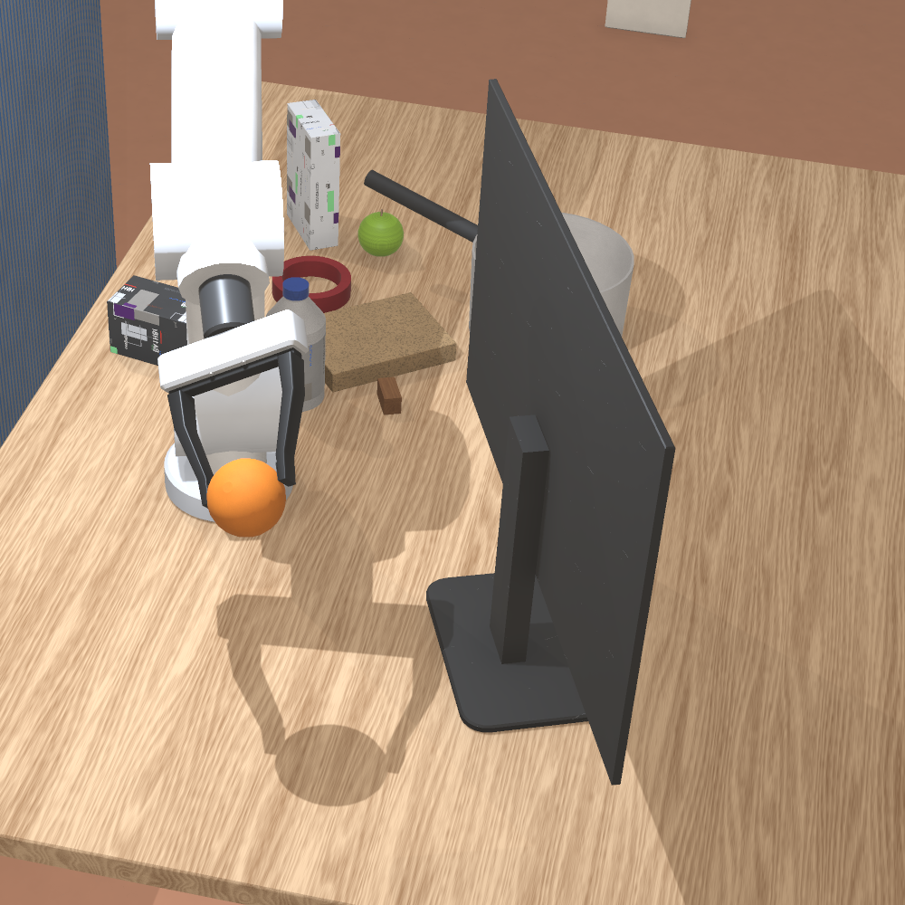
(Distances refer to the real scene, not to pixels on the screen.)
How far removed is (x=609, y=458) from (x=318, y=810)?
457 millimetres

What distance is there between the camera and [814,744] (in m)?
1.840

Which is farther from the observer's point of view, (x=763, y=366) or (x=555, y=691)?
(x=763, y=366)

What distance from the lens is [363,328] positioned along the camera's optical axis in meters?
2.314

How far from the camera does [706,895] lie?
1.686m

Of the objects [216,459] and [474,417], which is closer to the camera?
[216,459]

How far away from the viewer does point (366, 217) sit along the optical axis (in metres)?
2.478

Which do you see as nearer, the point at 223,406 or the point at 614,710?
the point at 614,710

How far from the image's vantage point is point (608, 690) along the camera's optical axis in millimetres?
1603

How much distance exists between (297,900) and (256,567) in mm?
437

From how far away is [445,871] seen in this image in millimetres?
1691

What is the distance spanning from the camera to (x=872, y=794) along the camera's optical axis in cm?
179.3

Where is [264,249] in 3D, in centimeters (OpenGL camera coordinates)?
(-17.2, 18.6, -172.0)

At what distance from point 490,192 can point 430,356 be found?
439 millimetres

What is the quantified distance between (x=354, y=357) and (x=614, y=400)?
0.796 meters

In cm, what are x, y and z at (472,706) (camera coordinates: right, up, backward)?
(2.0, -24.8, -184.1)

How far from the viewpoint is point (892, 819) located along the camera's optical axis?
176.9 cm
